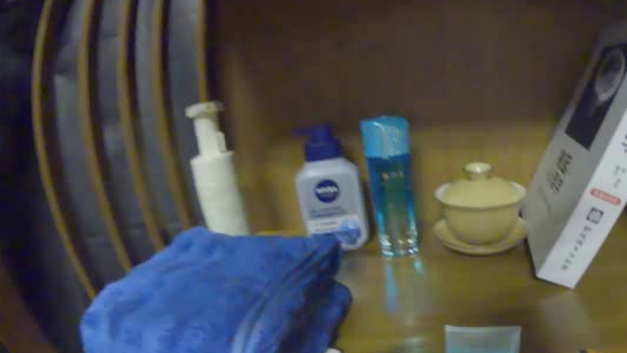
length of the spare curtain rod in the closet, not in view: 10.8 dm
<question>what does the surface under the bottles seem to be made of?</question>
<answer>shiny brown wood</answer>
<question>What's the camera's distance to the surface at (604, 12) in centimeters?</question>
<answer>28.6cm</answer>
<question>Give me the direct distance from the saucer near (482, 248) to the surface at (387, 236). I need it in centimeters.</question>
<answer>8.7cm</answer>
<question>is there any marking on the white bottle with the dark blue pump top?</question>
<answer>it has a round dark blue logo that says nivea on the front.</answer>
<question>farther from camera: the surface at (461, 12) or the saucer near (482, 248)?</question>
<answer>The surface at (461, 12)</answer>
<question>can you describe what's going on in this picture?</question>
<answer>a few items are sitting on a shiny brown surface, including a blue towel, some bottles and a lidded cup on a saucer. a white box leans at the right, and there's a row of curved slats on the left. the picture is a bit blurry.</answer>
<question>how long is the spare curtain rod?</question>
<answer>10.8 dm</answer>
